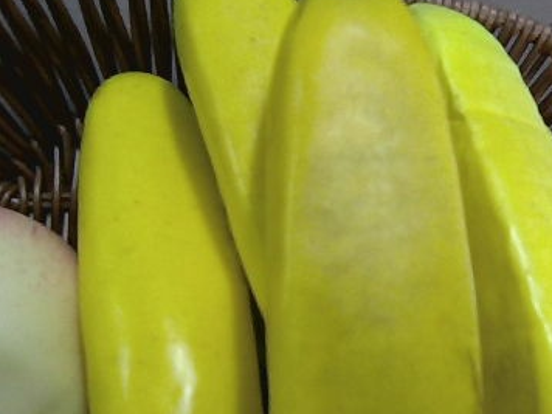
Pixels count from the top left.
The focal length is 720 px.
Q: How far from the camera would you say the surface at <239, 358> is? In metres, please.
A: 0.159 m
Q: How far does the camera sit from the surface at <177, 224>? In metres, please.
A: 0.173 m
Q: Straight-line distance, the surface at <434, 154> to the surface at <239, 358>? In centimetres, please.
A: 6.3 cm
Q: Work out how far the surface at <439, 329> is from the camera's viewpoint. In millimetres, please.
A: 125 mm
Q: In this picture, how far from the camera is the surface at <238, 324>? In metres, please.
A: 0.162 m
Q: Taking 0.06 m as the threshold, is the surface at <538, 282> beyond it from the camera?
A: Yep
